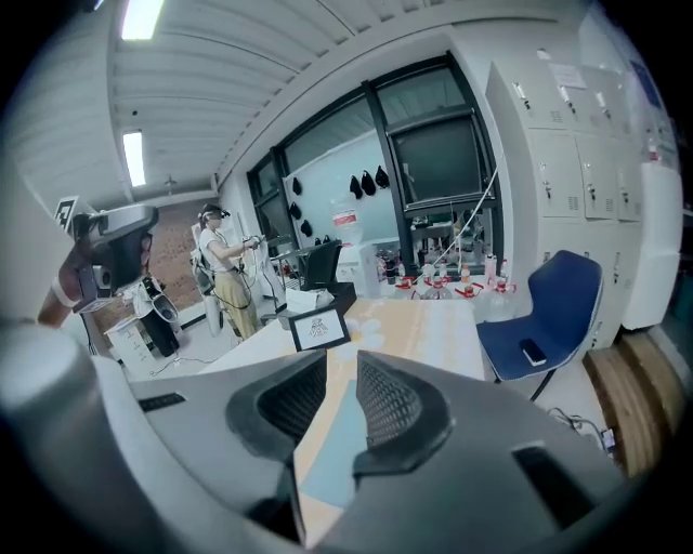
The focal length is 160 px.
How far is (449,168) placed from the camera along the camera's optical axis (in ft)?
4.285

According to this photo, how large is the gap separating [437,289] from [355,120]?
6.778ft

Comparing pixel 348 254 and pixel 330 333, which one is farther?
pixel 348 254

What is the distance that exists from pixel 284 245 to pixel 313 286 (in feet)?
7.690

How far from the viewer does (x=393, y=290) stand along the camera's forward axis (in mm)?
1634

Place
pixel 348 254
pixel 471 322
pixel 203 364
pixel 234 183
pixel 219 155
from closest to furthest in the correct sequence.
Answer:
1. pixel 471 322
2. pixel 348 254
3. pixel 203 364
4. pixel 219 155
5. pixel 234 183

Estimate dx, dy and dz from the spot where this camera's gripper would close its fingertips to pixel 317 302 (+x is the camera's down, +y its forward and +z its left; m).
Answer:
(0.039, 0.395, 0.072)

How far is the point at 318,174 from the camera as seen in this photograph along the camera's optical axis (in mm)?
2015

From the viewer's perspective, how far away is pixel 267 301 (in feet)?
10.755

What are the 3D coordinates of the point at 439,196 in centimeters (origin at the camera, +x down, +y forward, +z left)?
(-82.4, 152.6, -103.4)

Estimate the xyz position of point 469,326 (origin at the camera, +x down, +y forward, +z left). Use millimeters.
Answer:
(143, 363, -337)

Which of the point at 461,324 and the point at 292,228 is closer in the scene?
the point at 461,324

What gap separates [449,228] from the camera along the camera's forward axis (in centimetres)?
149.0

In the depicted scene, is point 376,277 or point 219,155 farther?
point 219,155

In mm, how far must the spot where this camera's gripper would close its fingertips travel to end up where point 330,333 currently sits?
364

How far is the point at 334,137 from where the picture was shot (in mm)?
1770

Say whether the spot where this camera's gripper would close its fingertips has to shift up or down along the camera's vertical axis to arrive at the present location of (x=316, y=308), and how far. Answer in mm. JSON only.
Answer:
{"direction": "down", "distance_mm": 53}

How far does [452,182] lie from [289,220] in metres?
2.294

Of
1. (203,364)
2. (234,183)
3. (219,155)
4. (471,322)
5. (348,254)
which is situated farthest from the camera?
(234,183)

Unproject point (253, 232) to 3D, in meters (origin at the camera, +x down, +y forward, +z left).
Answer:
(-0.811, 2.987, 1.774)

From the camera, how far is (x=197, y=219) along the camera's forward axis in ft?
9.437

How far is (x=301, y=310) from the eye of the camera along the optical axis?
536 millimetres

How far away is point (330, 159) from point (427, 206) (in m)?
1.324

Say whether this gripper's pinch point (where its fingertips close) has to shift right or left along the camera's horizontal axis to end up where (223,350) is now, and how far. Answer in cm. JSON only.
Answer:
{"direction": "left", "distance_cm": 166.8}

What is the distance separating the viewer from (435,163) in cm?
135.2

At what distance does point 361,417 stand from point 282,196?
111.25 inches

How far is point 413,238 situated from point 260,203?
2.751 meters
